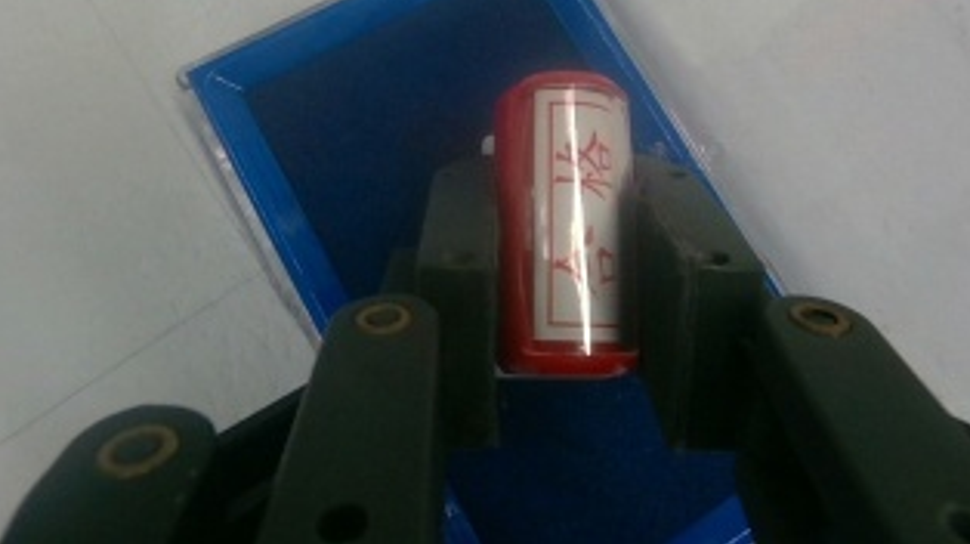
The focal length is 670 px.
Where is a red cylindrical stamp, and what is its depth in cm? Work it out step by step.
Location: (560, 112)
Endpoints: (562, 72), (567, 375)
Size in pixels = sqrt((567 - 562)**2 + (375 - 72)**2) = 303 px
Physical size ~ 4.3 cm
Depth = focal length * physical size / size in pixels = 670 * 4.3 / 303 = 9.5 cm
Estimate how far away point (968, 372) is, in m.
0.153
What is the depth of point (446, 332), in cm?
7.7
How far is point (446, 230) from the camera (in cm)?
8.4
